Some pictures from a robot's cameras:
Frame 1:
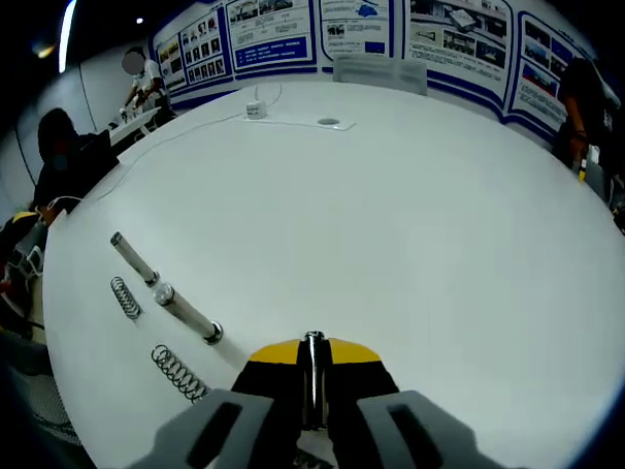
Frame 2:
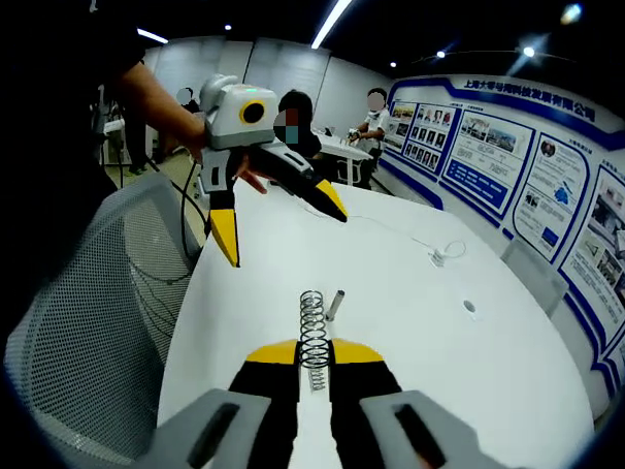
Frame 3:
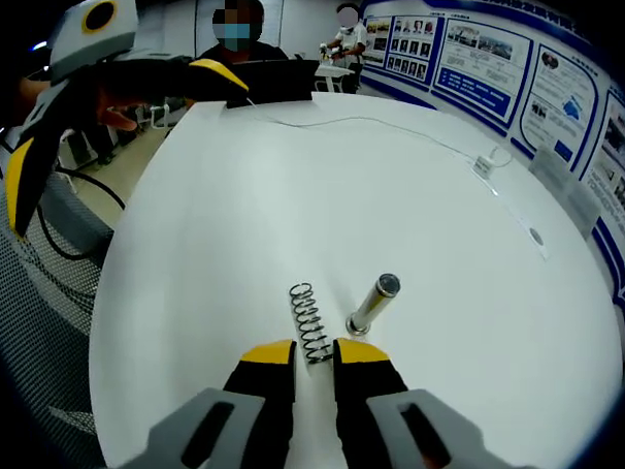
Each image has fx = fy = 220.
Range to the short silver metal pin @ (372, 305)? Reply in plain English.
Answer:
The scene depth at the short silver metal pin @ (372, 305) is 100 millimeters.
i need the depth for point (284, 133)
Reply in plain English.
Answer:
The estimated depth of point (284, 133) from the camera is 331 millimeters.
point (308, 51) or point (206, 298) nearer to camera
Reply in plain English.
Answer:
Between point (308, 51) and point (206, 298), the one closer to the camera is point (206, 298).
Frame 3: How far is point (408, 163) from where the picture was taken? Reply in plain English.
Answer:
The depth of point (408, 163) is 299 millimeters.
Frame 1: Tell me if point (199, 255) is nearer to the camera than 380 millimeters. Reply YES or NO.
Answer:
YES
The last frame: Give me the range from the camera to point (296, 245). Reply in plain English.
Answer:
Point (296, 245) is at a depth of 176 millimeters.
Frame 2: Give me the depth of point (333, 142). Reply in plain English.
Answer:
The camera sees point (333, 142) at a depth of 2500 millimeters.
